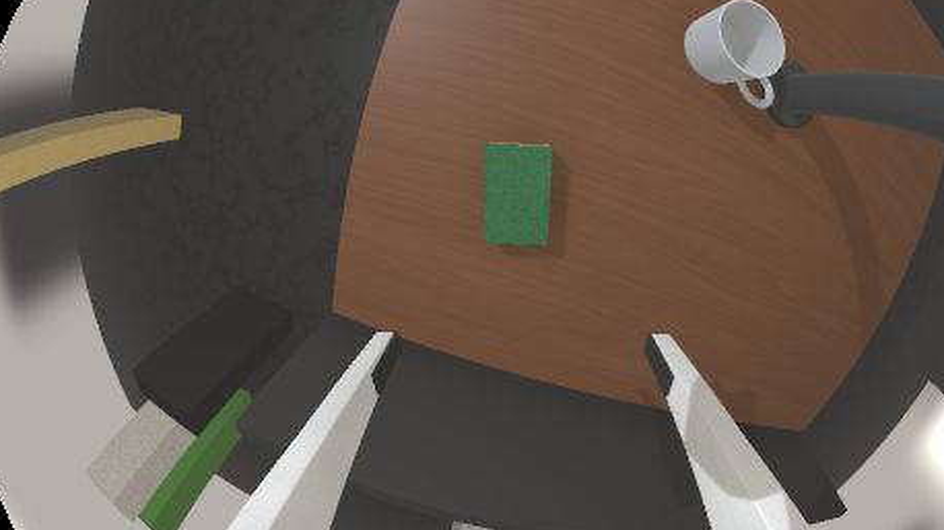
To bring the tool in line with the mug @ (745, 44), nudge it right.
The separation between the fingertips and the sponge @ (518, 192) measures 27 cm.
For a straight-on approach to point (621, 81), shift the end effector 11 cm right and 13 cm up.
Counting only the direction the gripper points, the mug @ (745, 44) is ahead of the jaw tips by 29 cm.
